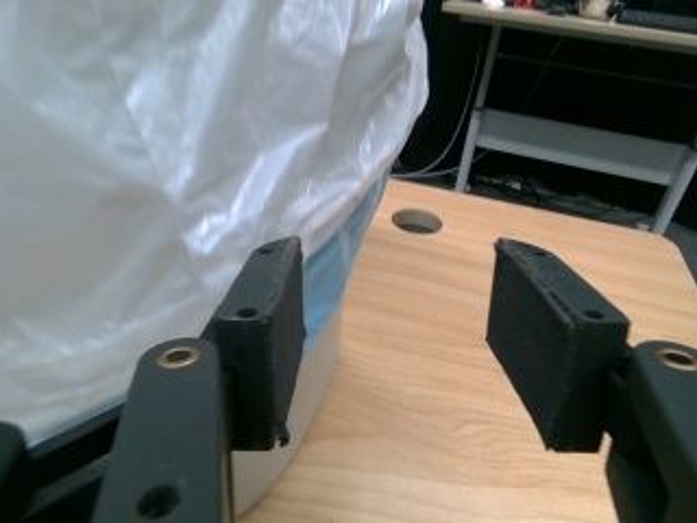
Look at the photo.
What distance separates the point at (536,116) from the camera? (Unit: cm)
173.6 centimetres
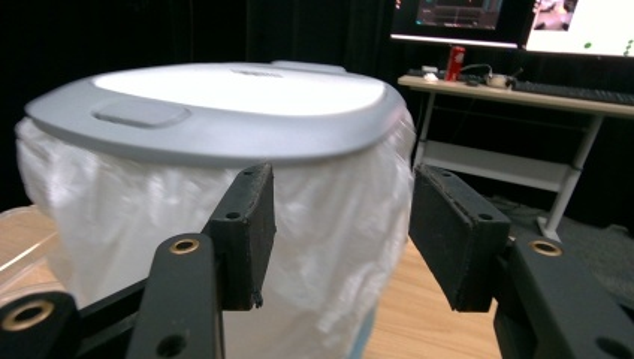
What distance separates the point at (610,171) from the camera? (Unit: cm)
166.0 centimetres
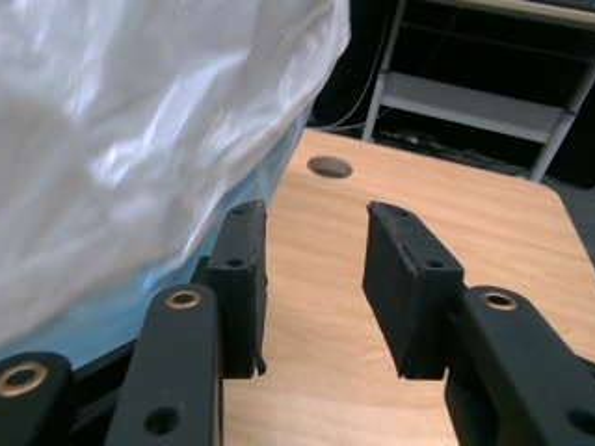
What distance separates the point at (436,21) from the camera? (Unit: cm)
159.8 centimetres
